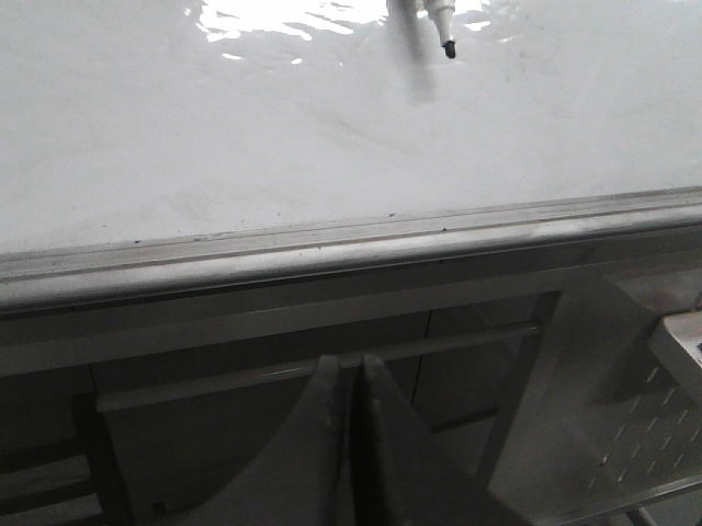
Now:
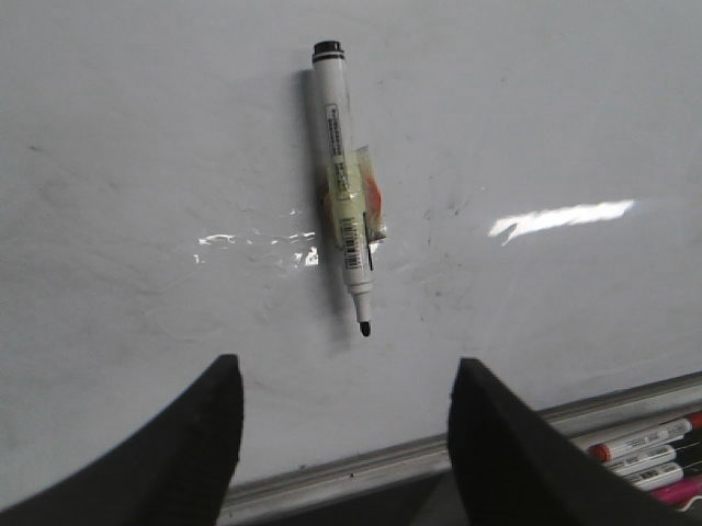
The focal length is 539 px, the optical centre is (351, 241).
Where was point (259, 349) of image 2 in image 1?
[340, 85]
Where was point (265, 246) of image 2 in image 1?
out of view
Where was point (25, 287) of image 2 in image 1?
out of view
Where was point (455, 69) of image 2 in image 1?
out of view
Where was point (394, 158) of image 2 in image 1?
out of view
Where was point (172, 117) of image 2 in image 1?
out of view
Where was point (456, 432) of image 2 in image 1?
on the gripper
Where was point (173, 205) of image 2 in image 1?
out of view
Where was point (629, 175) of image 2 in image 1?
out of view
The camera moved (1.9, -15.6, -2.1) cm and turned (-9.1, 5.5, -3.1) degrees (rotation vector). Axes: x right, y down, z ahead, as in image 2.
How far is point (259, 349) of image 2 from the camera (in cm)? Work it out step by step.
Same point in image 1: (340, 85)
Lens distortion: small
Corrected for the turn = (340, 85) rotated by (9.1, -5.5, 3.1) degrees = (297, -16)
Parallax in y = -16 - 349 = -365 px
Pixels from centre = -16 - 241 = -257 px
Depth = (focal length · move down - pixels from centre · move ahead) / parallax = (539 · (-15.6) - (-257) · (-2.1)) / (-365) = (-8408.4 - 539.7) / (-365) = -8948.1 / (-365) = 24.5 cm
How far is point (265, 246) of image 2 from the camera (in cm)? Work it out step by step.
Same point in image 1: out of view, so can't triangulate
Depth ≈ 24.6 cm
